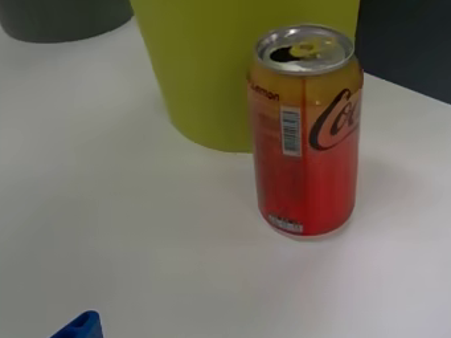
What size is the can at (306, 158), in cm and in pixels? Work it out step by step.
Physical size ≈ 12.9 cm
Edge pixels: (306, 25), (306, 235)
Size in pixels = 235 - 25 = 210 px
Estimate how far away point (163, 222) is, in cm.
36.1
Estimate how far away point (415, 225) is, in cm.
34.9
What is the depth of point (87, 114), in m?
0.464
